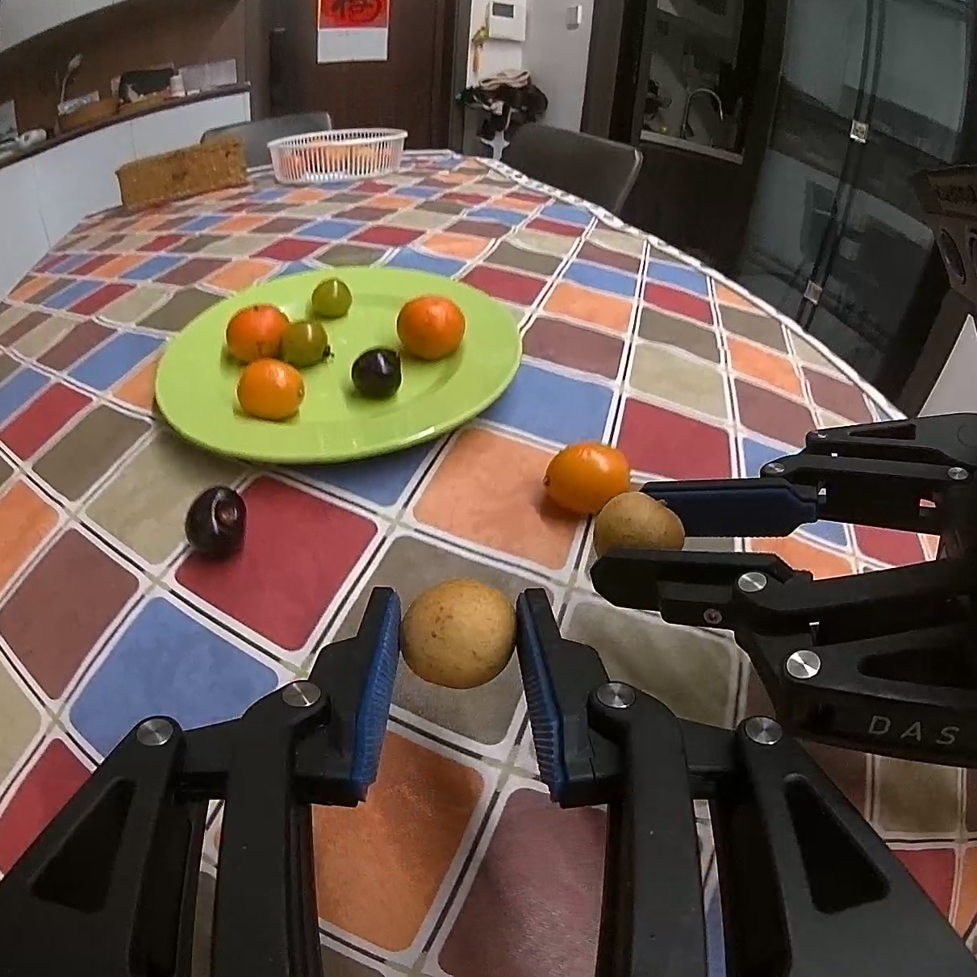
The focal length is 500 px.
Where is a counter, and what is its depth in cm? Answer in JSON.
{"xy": [270, 574], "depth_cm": 18.5}
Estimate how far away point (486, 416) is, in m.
0.26
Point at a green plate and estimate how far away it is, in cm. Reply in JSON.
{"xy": [335, 433], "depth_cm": 22.4}
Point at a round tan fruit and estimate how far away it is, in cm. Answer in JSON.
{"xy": [457, 632], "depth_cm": 10.9}
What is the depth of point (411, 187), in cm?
68.0
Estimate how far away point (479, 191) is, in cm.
68.0
